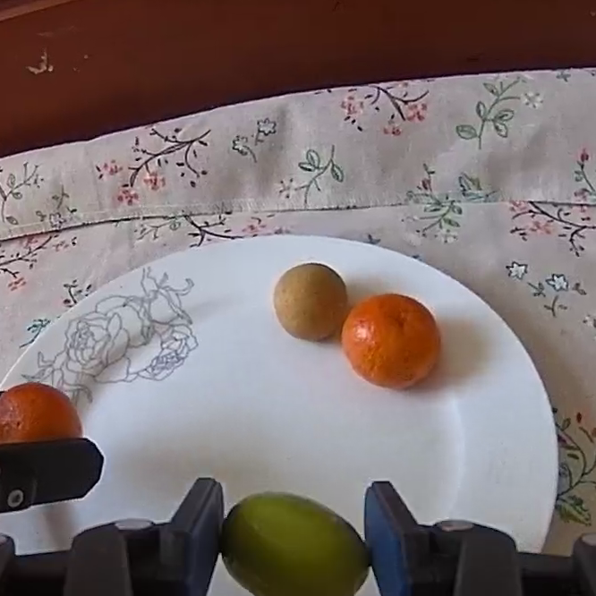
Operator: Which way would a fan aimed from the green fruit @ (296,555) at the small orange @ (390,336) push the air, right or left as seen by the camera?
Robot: Right.
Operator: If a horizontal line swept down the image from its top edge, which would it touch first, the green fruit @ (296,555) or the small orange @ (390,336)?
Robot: The small orange.
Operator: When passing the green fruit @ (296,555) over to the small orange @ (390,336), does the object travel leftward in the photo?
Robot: No.
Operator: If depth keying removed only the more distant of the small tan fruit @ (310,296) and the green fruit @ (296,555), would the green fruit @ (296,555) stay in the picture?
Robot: Yes.
